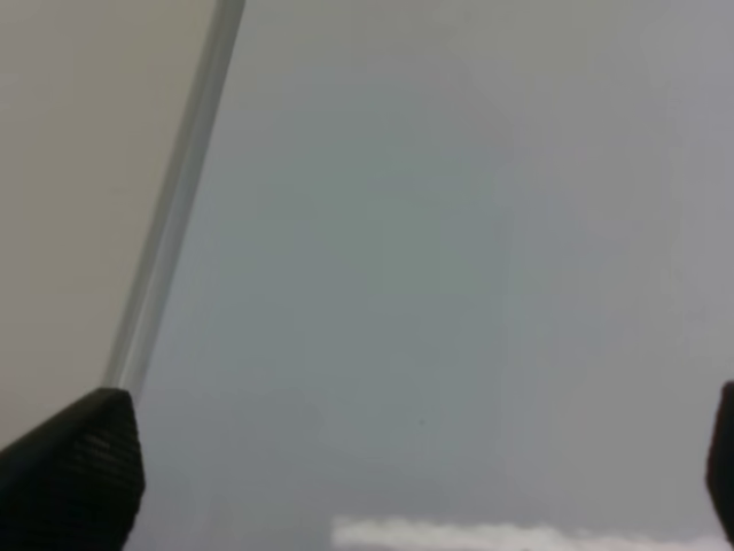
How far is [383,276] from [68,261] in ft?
0.608

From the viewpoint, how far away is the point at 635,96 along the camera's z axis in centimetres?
43.1

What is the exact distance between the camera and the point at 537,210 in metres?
0.402

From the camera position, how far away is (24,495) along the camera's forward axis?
92mm

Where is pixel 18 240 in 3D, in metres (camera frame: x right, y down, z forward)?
(-0.210, -0.023, 0.417)

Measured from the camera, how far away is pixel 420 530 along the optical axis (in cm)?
33.8

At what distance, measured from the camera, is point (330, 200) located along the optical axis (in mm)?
413

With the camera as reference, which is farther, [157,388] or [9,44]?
[9,44]

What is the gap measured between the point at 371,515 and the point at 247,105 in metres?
0.261

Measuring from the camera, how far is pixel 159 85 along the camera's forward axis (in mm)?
460

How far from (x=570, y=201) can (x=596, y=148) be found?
0.040 m

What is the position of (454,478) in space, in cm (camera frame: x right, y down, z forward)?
(4.0, 9.8, 34.7)

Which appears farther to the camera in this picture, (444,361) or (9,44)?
(9,44)

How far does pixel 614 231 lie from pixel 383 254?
0.131 metres

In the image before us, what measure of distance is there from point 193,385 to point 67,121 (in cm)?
20.2

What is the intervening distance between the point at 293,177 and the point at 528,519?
9.11 inches

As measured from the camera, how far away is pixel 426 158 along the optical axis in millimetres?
420

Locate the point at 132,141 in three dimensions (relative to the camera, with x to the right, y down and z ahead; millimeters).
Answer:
(-152, -87, 442)

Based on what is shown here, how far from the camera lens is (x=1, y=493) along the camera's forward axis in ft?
0.290

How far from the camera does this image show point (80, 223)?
0.420 m
